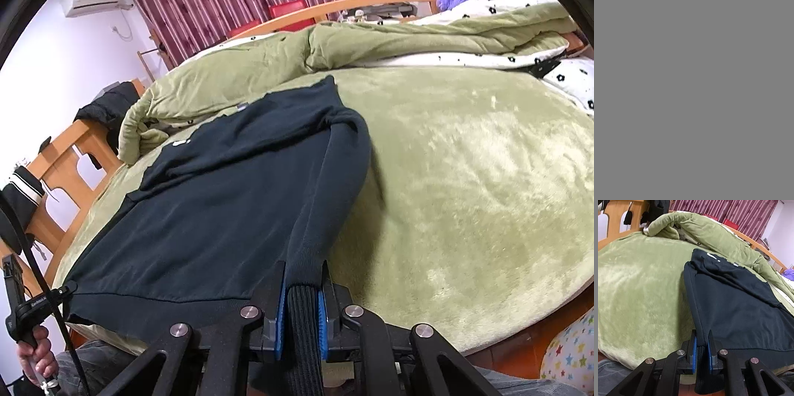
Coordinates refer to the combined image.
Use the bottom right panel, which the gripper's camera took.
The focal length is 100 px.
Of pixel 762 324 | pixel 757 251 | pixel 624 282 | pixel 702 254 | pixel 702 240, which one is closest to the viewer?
pixel 624 282

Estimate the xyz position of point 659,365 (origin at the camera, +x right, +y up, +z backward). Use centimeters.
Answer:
(-2.9, -5.2, -6.2)

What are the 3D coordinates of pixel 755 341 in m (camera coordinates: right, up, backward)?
(0.148, -0.104, -0.201)

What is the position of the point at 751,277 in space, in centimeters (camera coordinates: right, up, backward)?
(28.0, 11.2, -45.2)

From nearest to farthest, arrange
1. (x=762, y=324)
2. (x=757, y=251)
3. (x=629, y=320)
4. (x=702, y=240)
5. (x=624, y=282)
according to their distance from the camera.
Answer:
(x=629, y=320)
(x=624, y=282)
(x=762, y=324)
(x=702, y=240)
(x=757, y=251)

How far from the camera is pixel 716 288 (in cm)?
29.9

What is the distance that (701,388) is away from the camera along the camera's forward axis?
79 mm

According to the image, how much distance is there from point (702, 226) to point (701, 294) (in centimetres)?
64.2

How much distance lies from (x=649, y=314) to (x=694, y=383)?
6.11 inches

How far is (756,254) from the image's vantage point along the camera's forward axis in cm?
71.8

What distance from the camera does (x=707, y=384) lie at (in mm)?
81

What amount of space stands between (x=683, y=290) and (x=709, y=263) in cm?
17.5

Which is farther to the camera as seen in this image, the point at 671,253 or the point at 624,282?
the point at 671,253

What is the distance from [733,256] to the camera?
27.36 inches

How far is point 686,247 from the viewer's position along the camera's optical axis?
0.563 m

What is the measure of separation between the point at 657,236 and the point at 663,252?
0.383m

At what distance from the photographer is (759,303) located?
1.125 feet

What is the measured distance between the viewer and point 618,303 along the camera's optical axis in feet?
0.563

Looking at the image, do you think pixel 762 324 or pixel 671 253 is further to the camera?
pixel 671 253

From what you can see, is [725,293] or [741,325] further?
[725,293]

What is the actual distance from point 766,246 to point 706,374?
255.6 cm

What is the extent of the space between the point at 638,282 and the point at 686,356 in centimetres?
23.4

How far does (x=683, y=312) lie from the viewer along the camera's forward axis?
0.212m
